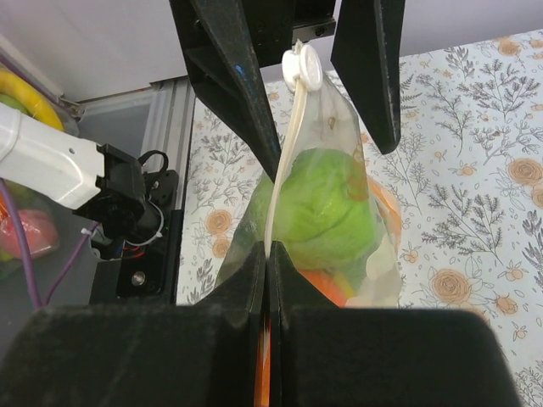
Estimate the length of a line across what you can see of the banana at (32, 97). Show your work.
True span: about 3.6 cm
Opposite edges: (25, 107), (38, 91)
Span in pixels = sqrt((38 - 25)^2 + (107 - 91)^2) = 21 px
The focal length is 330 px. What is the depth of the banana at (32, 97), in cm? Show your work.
Distance from the camera = focal length * true span / span in pixels = 330 * 3.6 / 21 = 56.6 cm
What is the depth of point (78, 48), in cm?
57.2
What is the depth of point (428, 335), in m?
0.032
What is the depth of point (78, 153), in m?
0.345
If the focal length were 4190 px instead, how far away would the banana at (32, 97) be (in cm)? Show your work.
Distance from the camera = focal length * true span / span in pixels = 4190 * 3.6 / 21 = 718.3 cm
